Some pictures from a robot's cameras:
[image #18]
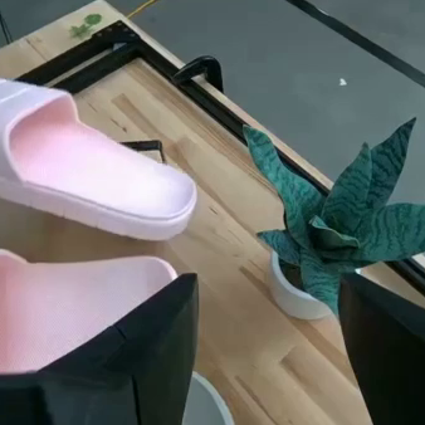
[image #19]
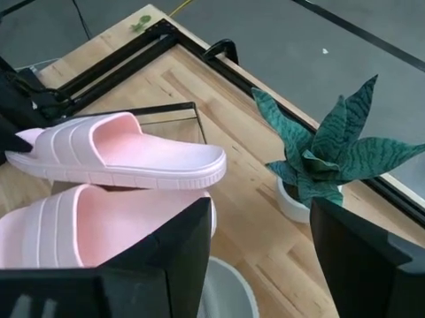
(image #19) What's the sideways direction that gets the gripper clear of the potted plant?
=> left
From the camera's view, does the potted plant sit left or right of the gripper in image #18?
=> right
